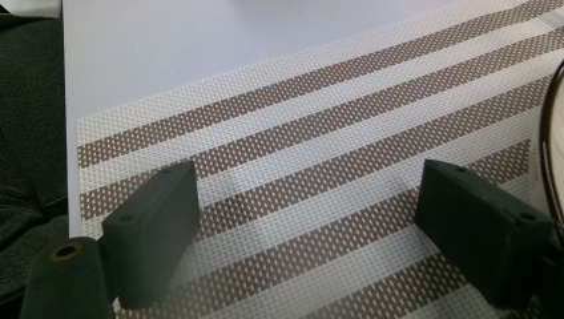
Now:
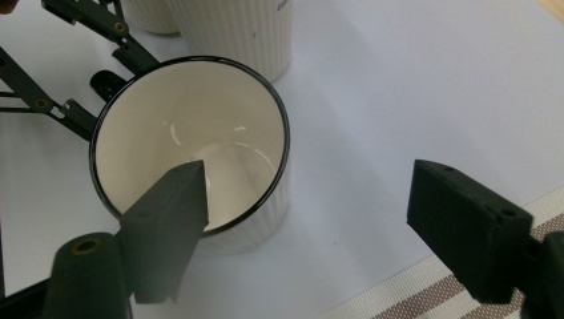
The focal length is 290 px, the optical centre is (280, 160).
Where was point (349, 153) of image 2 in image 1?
out of view
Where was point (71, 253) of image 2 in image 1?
on the gripper
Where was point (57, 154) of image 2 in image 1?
out of view
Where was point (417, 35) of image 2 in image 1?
out of view
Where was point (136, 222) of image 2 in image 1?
on the gripper
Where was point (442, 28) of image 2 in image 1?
out of view
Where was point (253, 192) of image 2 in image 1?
out of view
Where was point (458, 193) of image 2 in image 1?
on the gripper
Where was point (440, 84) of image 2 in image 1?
out of view
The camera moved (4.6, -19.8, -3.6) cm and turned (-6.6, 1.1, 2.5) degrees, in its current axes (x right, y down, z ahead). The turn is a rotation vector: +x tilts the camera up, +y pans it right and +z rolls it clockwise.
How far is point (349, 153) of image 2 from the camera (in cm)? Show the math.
Match in image 1: out of view, so can't triangulate
Estimated depth ≈ 22.5 cm
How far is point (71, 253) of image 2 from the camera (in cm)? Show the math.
Match in image 1: it moves with the camera, so can't triangulate
Estimated depth ≈ 6.1 cm
